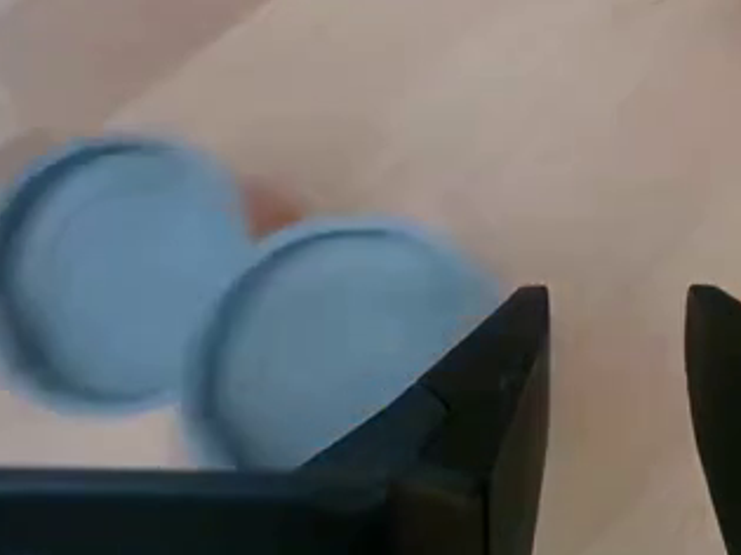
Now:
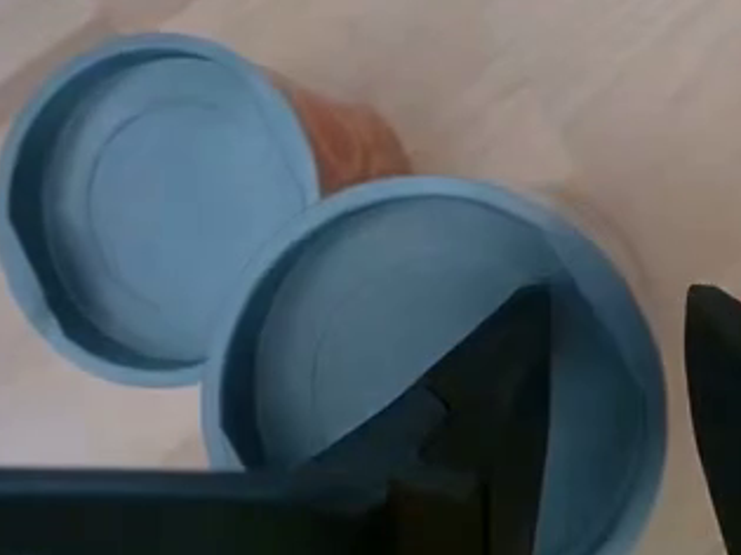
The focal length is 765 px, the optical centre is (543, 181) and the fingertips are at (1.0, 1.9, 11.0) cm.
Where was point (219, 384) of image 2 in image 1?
[186, 404]
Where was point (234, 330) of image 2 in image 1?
[194, 358]
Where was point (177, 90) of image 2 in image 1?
[121, 180]
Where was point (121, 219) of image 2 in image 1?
[75, 286]
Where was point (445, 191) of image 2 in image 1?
[364, 226]
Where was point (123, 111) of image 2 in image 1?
[74, 201]
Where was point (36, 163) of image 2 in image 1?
[2, 246]
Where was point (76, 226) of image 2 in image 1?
[33, 297]
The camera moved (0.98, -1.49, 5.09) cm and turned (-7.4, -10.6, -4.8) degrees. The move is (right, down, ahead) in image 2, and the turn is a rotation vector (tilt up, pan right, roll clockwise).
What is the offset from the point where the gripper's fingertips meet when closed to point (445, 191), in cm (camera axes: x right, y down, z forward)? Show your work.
Match in image 1: (364, 226)
Lens distortion: small
Without the rotation = (364, 226) rotated by (7.4, 10.6, 4.8) degrees = (510, 118)
Disparity in y = 118 - 191 = -73 px
Pixels from centre = 118 - 181 = -63 px
Depth = (focal length * move down - pixels from centre * move ahead) / disparity = (765 * (-1.49) - (-63) * 5.09) / (-73) = (-1139.85 - (-320.67)) / (-73) = -819.18 / (-73) = 11.2 cm
Right of the camera = (x - centre x) * depth / focal length = (445 - 543) * 11.2 / 765 = -1.4 cm
Down from the camera = (y - centre y) * depth / focal length = (191 - 181) * 11.2 / 765 = 0.1 cm
From the fingertips = (right, down, depth) - fingertips = (-1.4, 0.1, 11.2) - (1.0, 1.9, 11.0) = (-2.4, -1.8, 0.2) cm
Between the fingers? maybe
